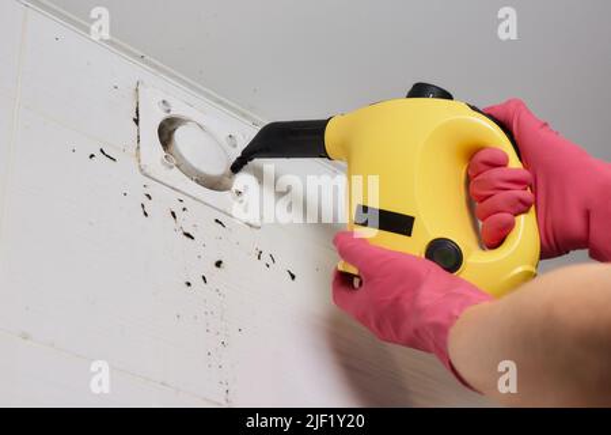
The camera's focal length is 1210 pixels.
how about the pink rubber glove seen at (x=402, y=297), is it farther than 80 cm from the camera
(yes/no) Yes
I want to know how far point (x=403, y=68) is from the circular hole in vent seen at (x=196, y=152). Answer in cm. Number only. 26
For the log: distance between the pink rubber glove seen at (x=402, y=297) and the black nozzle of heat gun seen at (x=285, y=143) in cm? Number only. 25
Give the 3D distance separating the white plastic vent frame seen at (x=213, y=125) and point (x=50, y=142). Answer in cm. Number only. 24
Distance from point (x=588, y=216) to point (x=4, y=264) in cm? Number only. 54
